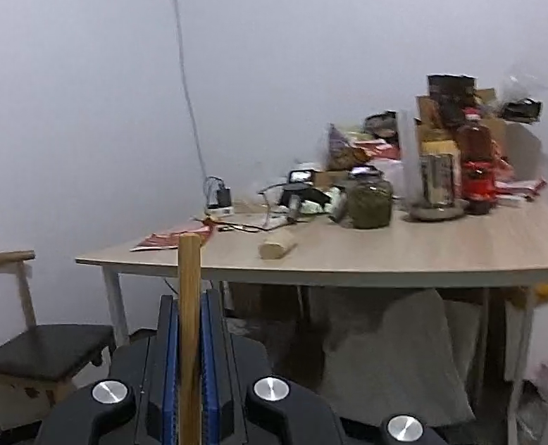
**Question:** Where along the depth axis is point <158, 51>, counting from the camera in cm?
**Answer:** From where the picture was taken, point <158, 51> is about 216 cm away.

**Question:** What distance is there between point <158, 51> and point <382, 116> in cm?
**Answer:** The straight-line distance between point <158, 51> and point <382, 116> is 123 cm.

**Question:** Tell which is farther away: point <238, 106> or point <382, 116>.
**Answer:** Checking point <238, 106> against point <382, 116>, the farther from the camera turns out to be point <238, 106>.

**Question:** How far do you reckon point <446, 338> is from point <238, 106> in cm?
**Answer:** The straight-line distance between point <446, 338> and point <238, 106> is 159 cm.

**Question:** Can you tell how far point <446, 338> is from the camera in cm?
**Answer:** Point <446, 338> sits 129 cm from the camera.

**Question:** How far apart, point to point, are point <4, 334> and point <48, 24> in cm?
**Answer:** A straight line from point <4, 334> to point <48, 24> would be 126 cm long.

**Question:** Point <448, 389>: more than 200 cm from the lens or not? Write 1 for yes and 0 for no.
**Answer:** 0

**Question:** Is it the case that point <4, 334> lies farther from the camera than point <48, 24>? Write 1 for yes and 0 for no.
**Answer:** 0

